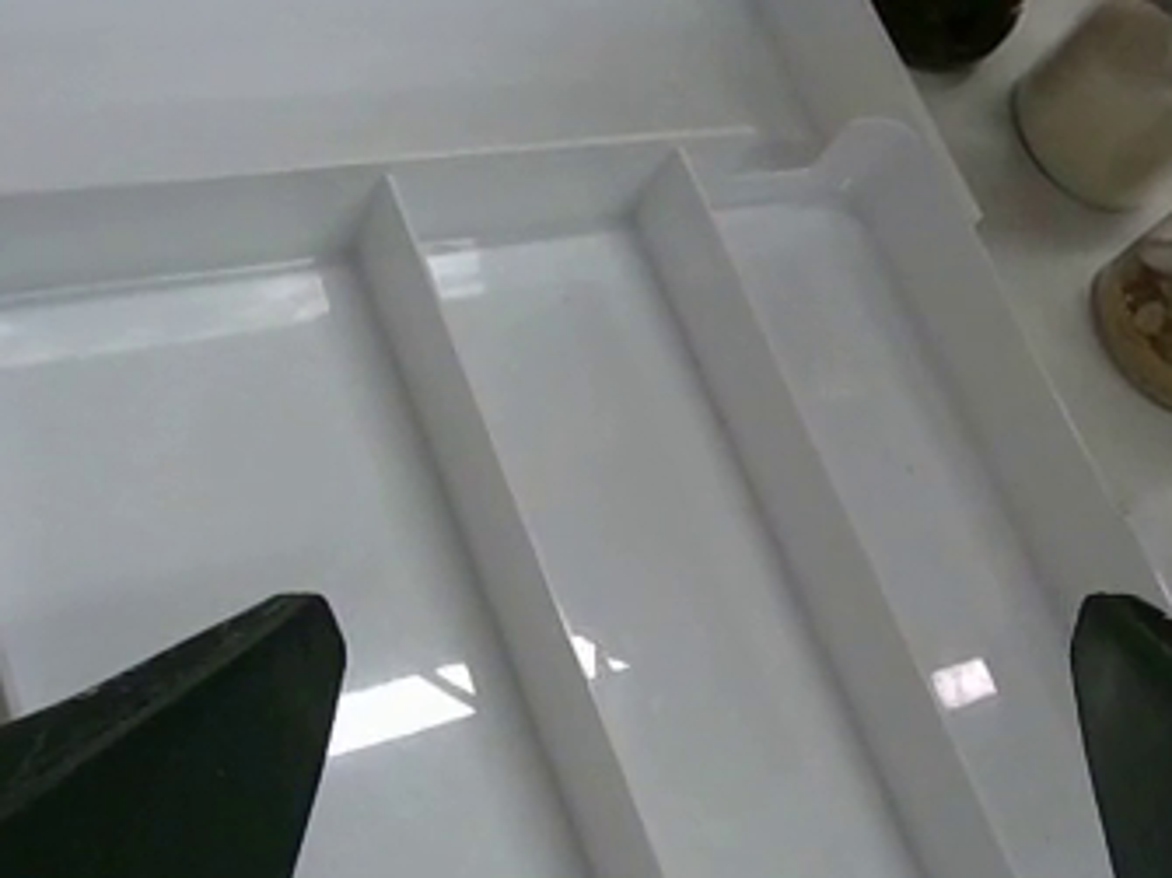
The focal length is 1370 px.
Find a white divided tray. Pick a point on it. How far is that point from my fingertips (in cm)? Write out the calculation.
Where the fingertips would meet: pixel (700, 626), depth ≈ 14.9 cm
White divided tray: pixel (432, 236), depth ≈ 33.8 cm
Ahead = object depth - fingertip depth = 33.8 - 14.9 = 18.9 cm
Right of the fingertips ≈ -7.3 cm
Down from the fingertips ≈ -7.6 cm
Total distance = sqrt(ahead^2 + right^2 + down^2) = sqrt(18.9^2 + (-7.3)^2 + (-7.6)^2) = 21.6 cm
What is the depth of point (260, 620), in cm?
13.3
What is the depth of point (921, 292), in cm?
40.4
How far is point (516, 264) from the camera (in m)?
0.35
